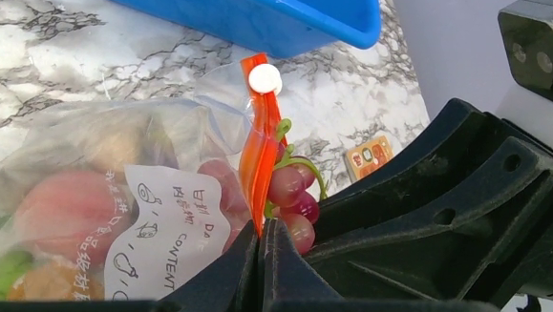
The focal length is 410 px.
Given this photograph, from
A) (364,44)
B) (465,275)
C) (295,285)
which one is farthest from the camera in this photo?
(364,44)

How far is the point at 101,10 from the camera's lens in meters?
0.391

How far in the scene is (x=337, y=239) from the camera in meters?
0.182

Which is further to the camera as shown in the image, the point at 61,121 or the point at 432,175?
the point at 61,121

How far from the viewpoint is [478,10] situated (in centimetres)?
70.2

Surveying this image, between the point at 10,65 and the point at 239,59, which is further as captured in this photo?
the point at 239,59

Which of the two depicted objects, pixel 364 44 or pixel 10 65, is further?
pixel 364 44

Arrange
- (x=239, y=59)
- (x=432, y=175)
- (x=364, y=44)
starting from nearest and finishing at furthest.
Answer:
(x=432, y=175)
(x=364, y=44)
(x=239, y=59)

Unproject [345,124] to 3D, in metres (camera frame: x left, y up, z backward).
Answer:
(-0.098, 0.044, -0.592)

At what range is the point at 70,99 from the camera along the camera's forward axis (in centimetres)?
35.5

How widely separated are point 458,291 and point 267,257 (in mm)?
113

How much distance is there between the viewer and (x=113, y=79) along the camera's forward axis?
0.383 meters

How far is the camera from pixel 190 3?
1.285 ft

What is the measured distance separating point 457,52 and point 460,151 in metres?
0.620

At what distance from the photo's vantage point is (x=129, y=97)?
0.389 meters

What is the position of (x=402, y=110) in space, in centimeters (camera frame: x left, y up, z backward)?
(-21.4, 7.7, -70.4)

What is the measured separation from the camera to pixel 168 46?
16.94 inches

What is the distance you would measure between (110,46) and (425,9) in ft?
1.950

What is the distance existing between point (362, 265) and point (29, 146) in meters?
0.272

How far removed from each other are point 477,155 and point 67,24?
0.346 meters

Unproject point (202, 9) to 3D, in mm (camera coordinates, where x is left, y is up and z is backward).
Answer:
(71, 140, -402)

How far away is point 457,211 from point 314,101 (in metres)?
0.407

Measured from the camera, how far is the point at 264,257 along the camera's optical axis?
0.102m
